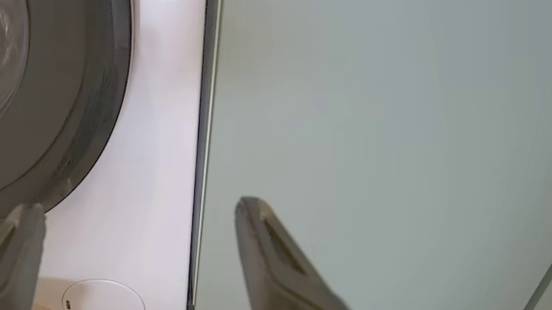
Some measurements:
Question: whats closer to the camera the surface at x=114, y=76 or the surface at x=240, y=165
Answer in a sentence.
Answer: Out of the surface at x=114, y=76 and the surface at x=240, y=165, closest to the camera is the surface at x=114, y=76.

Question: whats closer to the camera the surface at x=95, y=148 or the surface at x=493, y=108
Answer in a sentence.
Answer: Out of the surface at x=95, y=148 and the surface at x=493, y=108, closest to the camera is the surface at x=95, y=148.

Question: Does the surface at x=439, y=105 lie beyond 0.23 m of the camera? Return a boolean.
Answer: True

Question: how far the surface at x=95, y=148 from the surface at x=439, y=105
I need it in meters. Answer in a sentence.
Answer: The real-world distance between the surface at x=95, y=148 and the surface at x=439, y=105 is approximately 0.328 m.

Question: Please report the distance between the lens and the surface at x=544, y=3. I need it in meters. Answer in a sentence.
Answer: The depth of the surface at x=544, y=3 is 0.464 m.

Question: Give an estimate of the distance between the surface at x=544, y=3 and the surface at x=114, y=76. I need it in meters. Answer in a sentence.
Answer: Taking depth into account, the surface at x=544, y=3 and the surface at x=114, y=76 are 0.370 m apart.

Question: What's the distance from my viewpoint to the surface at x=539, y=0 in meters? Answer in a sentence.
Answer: The surface at x=539, y=0 lies at roughly 0.462 m from the camera.

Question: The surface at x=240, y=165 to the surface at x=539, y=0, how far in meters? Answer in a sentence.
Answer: The straight-line distance between the surface at x=240, y=165 and the surface at x=539, y=0 is 0.294 m.

